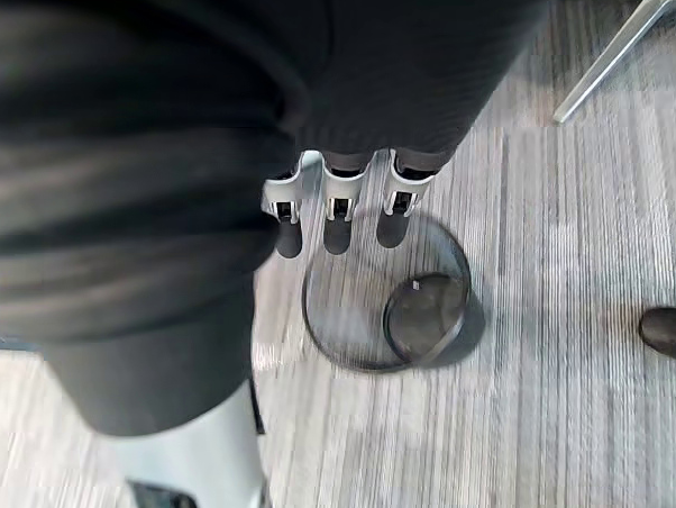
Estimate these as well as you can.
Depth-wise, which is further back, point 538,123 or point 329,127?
point 538,123
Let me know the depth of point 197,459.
2.8 in
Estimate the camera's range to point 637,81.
22.5 in
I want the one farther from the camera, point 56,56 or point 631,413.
point 631,413
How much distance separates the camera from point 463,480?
21.2 in
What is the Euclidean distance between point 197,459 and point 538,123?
29.1 in
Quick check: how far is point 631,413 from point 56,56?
25.8 in
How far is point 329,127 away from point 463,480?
25.1 in
